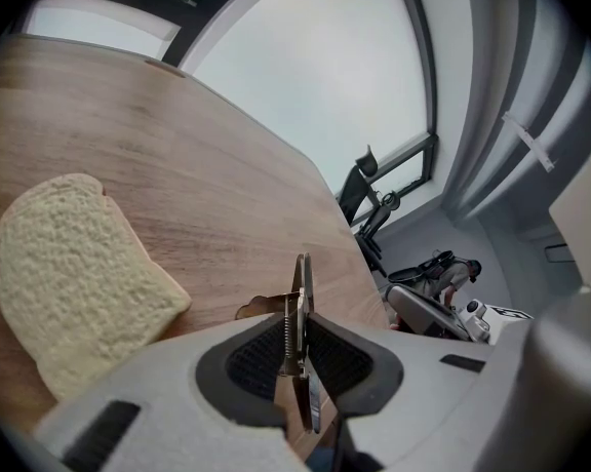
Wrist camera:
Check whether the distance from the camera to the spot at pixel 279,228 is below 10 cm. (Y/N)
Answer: N.
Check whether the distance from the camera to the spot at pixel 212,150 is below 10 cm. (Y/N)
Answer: N.
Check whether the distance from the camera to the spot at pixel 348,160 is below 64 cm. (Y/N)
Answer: N.
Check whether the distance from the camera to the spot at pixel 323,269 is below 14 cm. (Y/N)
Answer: N.
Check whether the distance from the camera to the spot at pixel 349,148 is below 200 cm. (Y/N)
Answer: Y.
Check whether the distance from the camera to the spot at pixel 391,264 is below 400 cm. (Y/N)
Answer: Y.
